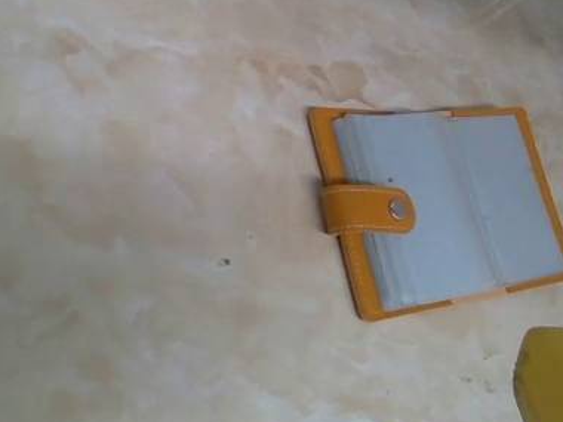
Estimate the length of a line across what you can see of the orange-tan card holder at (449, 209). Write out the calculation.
Real size ~ 9.7 cm
Edges: (422, 112), (462, 300)
Size in the image = sqrt((462 - 422)**2 + (300 - 112)**2) = 192 px
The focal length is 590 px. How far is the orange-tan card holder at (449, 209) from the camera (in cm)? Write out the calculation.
Distance = focal length * real size / size in the image = 590 * 9.7 / 192 = 29.8 cm
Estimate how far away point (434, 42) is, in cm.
36.9
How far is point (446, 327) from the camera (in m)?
0.28
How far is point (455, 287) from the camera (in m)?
0.28
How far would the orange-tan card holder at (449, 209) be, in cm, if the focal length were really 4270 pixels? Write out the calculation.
Distance = focal length * real size / size in the image = 4270 * 9.7 / 192 = 215.7 cm
